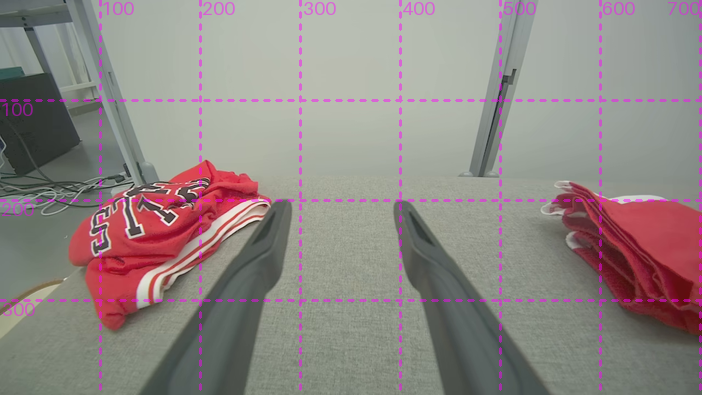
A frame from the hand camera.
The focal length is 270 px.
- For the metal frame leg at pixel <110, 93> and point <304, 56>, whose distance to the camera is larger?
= metal frame leg at pixel <110, 93>
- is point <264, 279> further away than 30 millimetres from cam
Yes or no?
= Yes
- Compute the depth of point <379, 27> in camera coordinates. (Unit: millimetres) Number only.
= 577
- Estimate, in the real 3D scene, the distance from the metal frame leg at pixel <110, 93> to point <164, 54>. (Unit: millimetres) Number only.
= 242
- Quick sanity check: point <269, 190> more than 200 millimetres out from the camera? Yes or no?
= Yes
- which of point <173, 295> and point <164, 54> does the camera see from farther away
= point <164, 54>
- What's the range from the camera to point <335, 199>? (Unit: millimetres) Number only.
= 366
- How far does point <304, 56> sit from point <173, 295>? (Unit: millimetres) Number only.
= 565
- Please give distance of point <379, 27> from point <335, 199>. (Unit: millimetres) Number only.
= 435
